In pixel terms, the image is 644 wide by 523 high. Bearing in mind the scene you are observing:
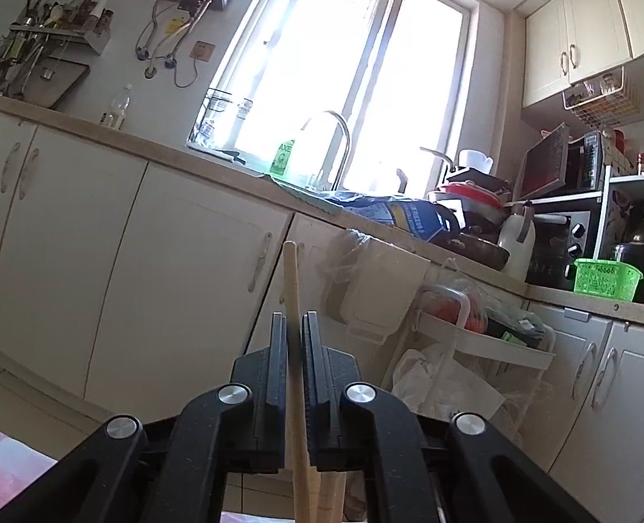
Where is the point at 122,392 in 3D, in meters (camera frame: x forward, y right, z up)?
(0.779, -0.504, -0.352)

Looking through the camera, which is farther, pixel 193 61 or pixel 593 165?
pixel 193 61

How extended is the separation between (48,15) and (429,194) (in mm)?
1844

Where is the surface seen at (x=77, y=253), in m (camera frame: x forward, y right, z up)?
(0.730, -0.596, 0.008)

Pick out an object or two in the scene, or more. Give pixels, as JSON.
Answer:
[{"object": "wooden chopstick", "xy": [294, 349]}]

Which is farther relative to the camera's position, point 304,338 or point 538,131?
point 538,131

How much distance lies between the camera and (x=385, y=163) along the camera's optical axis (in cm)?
153.2

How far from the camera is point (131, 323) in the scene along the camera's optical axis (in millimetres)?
769

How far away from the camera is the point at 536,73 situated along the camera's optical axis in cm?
136.2

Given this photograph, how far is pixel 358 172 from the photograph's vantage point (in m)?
1.511

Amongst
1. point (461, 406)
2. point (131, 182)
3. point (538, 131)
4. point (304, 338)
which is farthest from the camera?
point (538, 131)

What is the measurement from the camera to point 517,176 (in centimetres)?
145.5

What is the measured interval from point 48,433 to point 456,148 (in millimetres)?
1818

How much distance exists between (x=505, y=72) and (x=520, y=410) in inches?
61.17

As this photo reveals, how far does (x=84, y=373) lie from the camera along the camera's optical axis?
757 millimetres

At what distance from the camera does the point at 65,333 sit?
0.739 m

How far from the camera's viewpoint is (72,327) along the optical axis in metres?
0.741

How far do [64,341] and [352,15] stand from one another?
1832 millimetres
